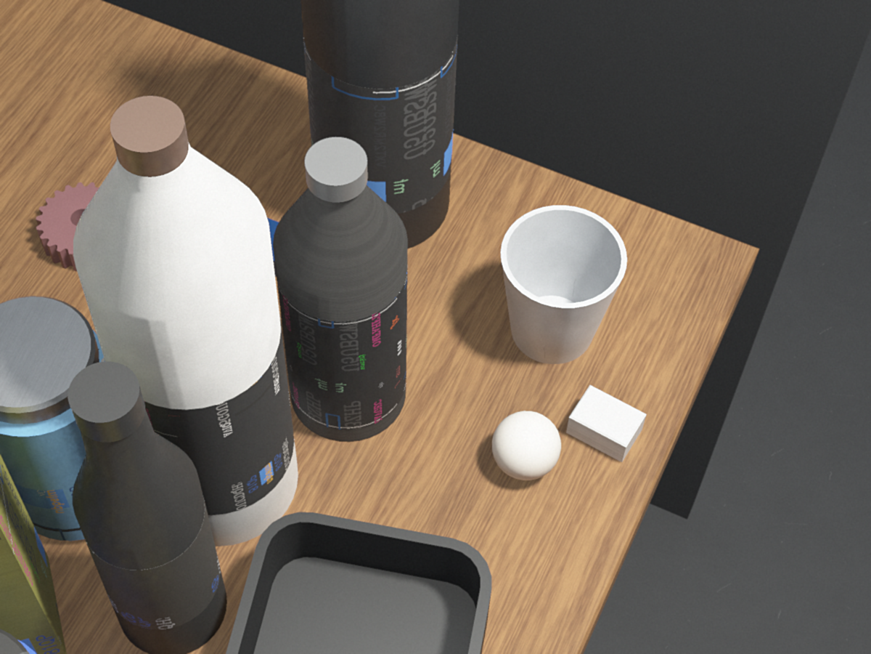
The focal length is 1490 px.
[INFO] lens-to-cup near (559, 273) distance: 92.2 centimetres.
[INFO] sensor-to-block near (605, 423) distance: 87.0 centimetres.
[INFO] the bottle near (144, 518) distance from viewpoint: 68.2 centimetres.
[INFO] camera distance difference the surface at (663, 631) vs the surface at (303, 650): 81.0 centimetres.
